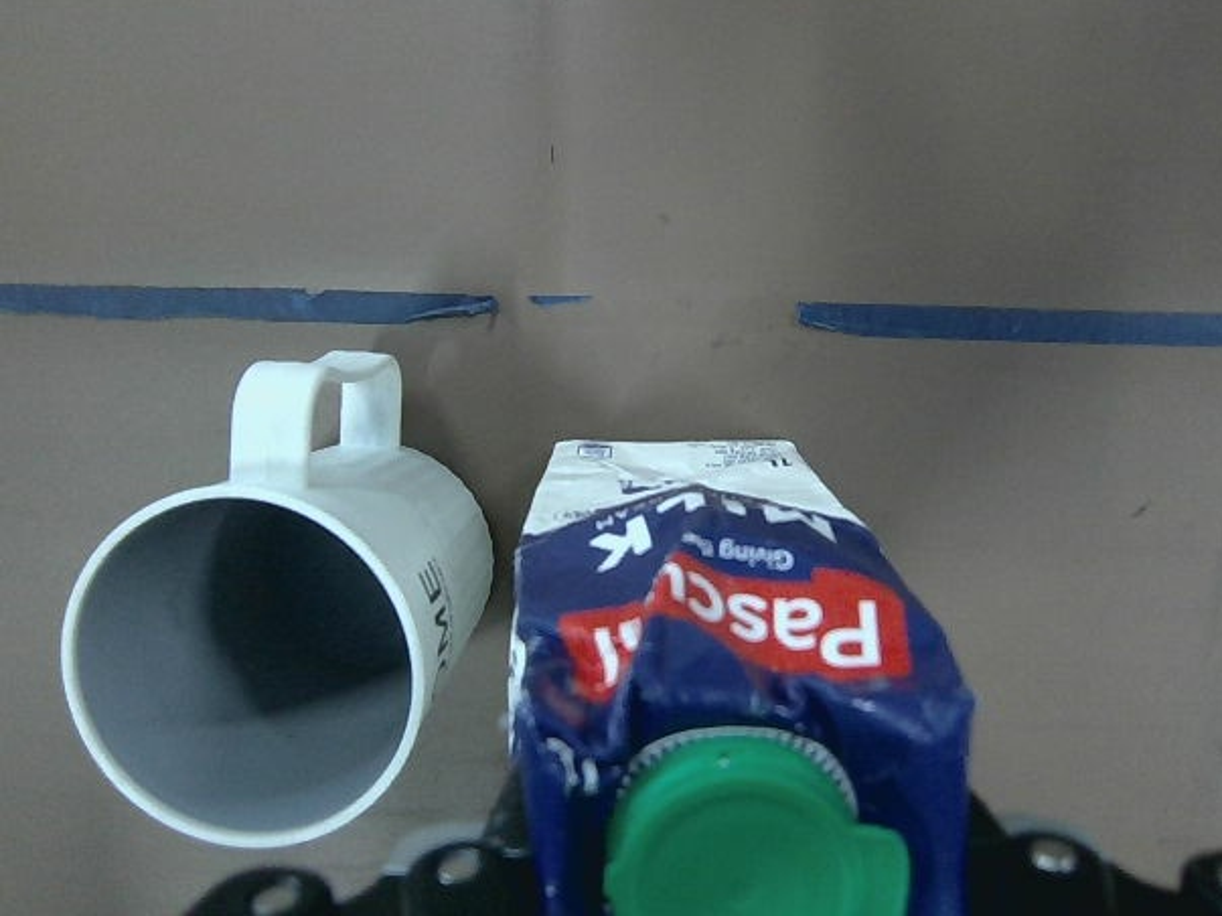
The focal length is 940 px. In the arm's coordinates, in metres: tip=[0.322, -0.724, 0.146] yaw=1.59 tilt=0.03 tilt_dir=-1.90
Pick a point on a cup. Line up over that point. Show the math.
Cup: pixel (268, 623)
Going straight down, the gripper lands at: (706, 578)
Error right in the picture ~ -0.132 m
Error up in the picture ~ -0.007 m
Picture right, in the arm's axes = (cos(yaw), sin(yaw)) = (cos(1.59), sin(1.59)) = (-0.019, 1.000)
Picture up, in the arm's axes = (-sin(yaw), cos(yaw)) = (-1.000, -0.019)
Move = error right * picture right + error up * picture up = -0.132 * (-0.019, 1.000) + (-0.007) * (-1.000, -0.019) = (0.010, -0.132) m
Goal = tip + move = (0.322, -0.724) + (0.010, -0.132) = (0.332, -0.856) m
Distance to move = sqrt(0.010**2 + (-0.132)**2) = 0.132 m
Lined up already (within 0.02 m)? 0.132 >= 0.02, so no
